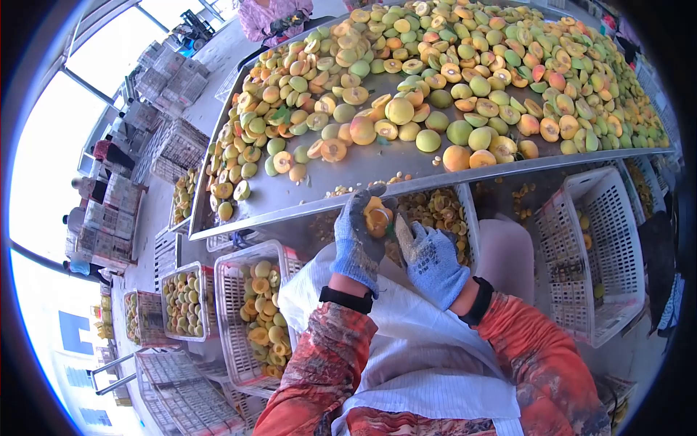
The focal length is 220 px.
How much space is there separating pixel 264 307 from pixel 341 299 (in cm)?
58.6

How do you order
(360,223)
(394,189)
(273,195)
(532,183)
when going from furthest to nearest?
(532,183) → (273,195) → (394,189) → (360,223)

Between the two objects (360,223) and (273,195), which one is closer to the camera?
(360,223)

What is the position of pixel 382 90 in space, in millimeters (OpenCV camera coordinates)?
(97, -412, 596)

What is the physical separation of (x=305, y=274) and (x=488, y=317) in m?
0.362

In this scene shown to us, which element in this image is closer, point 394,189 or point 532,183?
point 394,189

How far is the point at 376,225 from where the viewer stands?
331mm

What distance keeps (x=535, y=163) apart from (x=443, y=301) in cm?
38.5

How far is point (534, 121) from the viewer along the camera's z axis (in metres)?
0.365

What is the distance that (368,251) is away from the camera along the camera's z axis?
0.959ft

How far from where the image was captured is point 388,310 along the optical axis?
1.382 feet

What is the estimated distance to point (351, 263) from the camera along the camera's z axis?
276mm

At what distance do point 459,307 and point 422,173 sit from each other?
0.308 m

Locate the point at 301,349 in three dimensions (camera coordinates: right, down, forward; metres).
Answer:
(-0.067, 0.168, 0.259)

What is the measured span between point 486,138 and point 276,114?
1.976 feet

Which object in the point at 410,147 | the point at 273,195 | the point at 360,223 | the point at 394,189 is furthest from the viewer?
the point at 273,195

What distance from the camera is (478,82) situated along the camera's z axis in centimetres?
42.7

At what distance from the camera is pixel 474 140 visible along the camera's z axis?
15.72 inches

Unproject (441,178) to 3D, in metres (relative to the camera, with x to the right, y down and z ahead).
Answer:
(0.174, -0.087, 0.398)

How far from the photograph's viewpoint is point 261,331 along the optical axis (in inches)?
27.98

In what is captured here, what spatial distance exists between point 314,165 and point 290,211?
0.153 meters

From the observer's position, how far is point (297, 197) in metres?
0.577
